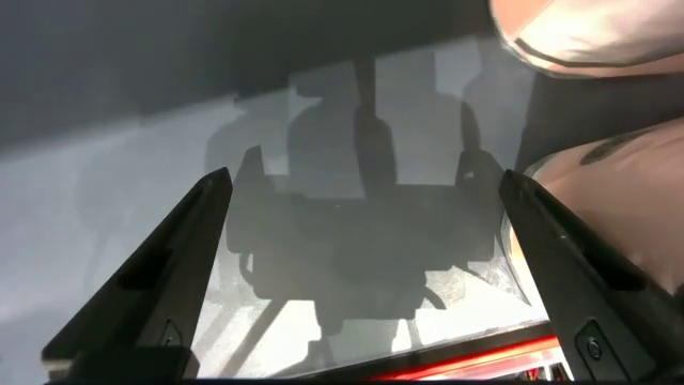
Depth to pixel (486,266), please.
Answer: From the lens, pixel (486,266) is about 6.3 inches away.
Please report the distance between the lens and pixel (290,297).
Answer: The distance between the lens and pixel (290,297) is 6.4 inches.
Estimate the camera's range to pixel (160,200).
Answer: From the lens, pixel (160,200) is about 6.5 inches away.
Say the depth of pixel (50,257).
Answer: Pixel (50,257) lies at roughly 6.5 inches from the camera.
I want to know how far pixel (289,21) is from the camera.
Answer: Pixel (289,21) is at a depth of 6.7 inches.
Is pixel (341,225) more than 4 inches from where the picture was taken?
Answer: Yes.
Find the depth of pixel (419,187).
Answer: Looking through the camera, pixel (419,187) is about 6.4 inches away.
